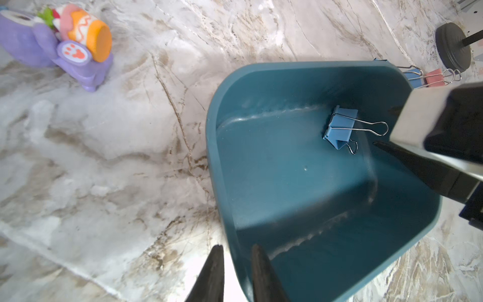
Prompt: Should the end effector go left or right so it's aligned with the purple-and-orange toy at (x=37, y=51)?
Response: left

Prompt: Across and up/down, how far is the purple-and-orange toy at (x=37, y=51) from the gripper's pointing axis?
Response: left: 12.4 centimetres and up: 9.4 centimetres

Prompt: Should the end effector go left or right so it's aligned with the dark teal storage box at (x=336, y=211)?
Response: right

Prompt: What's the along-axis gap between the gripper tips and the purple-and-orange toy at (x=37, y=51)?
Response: 5.8 centimetres

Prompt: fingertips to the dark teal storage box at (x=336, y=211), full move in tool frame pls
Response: right: 11.7 centimetres, down: 6.1 centimetres and forward: 9.3 centimetres

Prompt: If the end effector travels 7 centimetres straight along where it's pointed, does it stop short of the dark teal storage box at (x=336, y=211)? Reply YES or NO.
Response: YES

